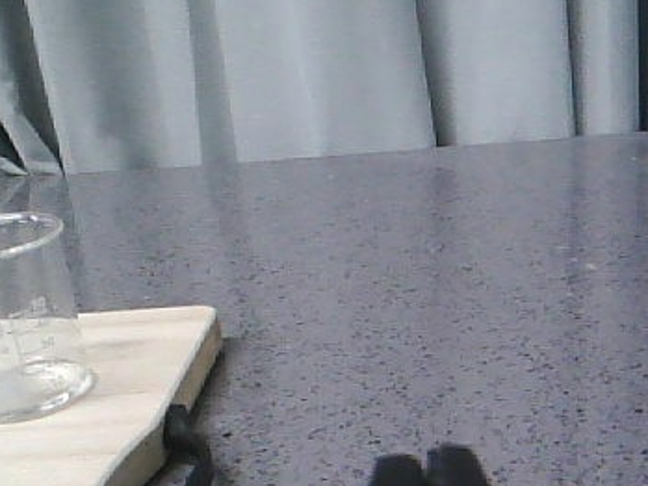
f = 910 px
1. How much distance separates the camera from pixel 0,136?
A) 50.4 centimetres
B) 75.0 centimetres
B
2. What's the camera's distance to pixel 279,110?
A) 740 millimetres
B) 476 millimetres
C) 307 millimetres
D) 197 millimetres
A
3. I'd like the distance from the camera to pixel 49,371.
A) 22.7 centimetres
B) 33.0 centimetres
B
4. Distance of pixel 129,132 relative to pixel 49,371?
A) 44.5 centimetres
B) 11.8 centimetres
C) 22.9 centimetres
A
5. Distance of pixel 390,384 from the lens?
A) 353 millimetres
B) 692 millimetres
A
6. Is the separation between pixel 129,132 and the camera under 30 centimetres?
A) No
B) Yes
A
